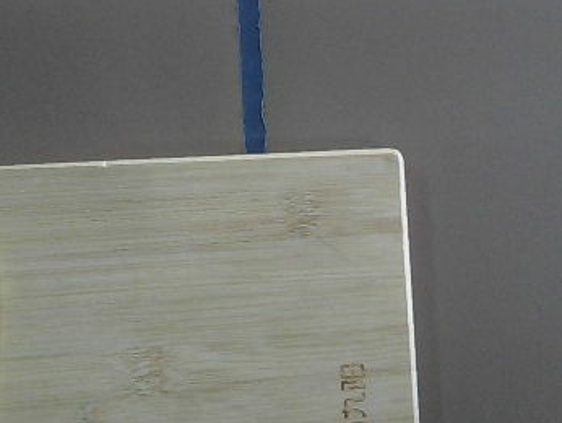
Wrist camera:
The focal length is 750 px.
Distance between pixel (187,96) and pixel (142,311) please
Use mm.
About 90mm, straight-line.
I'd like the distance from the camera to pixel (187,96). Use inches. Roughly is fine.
13in, roughly.
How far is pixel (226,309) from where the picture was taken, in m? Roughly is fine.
I'd estimate 0.31m.
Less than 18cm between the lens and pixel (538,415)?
no
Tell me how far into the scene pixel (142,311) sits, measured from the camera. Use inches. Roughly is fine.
It's 12in away.
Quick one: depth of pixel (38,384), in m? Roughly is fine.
The camera is 0.30m from pixel (38,384).
